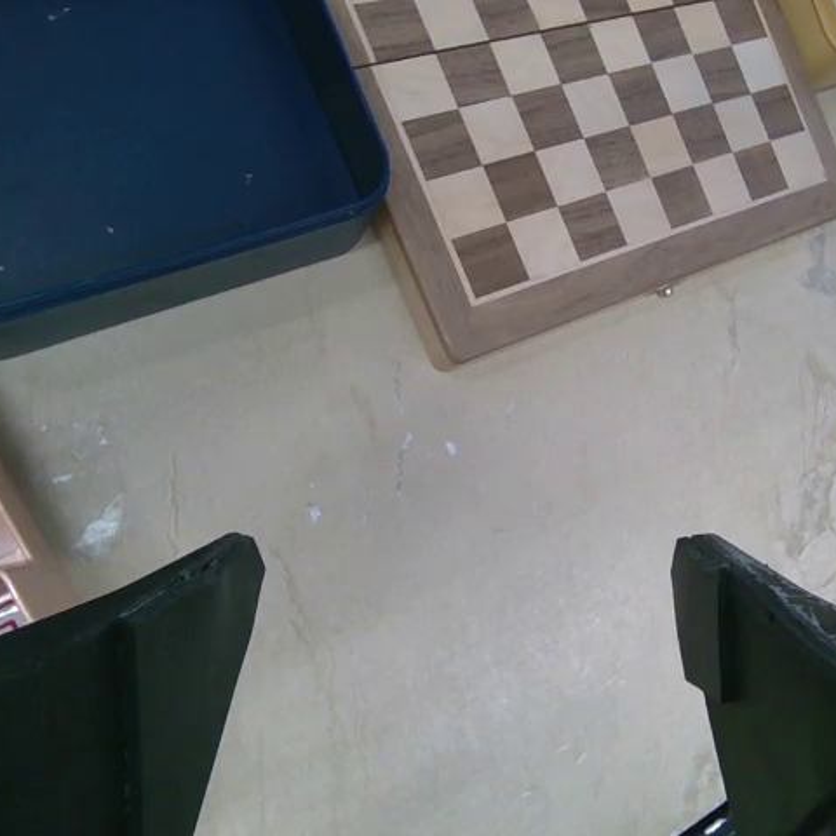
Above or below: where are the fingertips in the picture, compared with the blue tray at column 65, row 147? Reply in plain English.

In the picture, the fingertips are below the blue tray at column 65, row 147.

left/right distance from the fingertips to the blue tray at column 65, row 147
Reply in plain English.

Close to 18.2 centimeters left.

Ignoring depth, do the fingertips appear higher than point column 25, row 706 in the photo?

Yes.

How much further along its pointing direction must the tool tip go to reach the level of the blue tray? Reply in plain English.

Roughly 21.6 centimeters.

